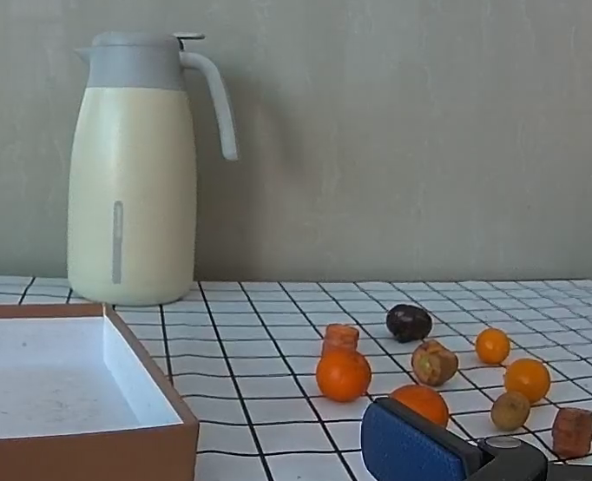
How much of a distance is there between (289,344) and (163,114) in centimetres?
25.4

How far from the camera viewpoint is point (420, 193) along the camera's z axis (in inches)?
33.31

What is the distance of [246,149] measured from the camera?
2.567 feet

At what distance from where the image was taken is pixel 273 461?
0.36 meters

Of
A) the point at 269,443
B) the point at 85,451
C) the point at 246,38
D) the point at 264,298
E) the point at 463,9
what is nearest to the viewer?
the point at 85,451

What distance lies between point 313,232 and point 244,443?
1.510 feet

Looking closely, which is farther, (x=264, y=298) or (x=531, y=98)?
(x=531, y=98)

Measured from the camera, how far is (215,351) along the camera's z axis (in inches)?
21.15

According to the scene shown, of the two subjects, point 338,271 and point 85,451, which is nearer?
point 85,451

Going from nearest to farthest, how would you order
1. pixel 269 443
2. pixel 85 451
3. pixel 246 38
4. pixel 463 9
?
pixel 85 451
pixel 269 443
pixel 246 38
pixel 463 9

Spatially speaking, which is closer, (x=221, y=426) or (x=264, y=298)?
(x=221, y=426)

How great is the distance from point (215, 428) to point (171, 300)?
10.79 inches

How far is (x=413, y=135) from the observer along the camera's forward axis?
0.83 m

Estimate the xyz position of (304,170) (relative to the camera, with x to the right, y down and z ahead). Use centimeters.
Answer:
(1.1, -8.6, 80.4)

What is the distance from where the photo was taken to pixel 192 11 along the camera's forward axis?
2.427 feet

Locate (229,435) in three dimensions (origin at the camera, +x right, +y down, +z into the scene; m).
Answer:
(-0.039, 0.121, 0.392)

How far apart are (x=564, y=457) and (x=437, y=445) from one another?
325 mm

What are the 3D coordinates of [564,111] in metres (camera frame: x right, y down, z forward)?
(0.400, -0.183, 0.884)

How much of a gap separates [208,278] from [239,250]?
2.00 inches

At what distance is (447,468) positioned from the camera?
0.11m

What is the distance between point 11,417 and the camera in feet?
1.20

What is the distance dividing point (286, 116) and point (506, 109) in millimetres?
317

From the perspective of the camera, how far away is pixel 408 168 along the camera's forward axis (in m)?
0.84
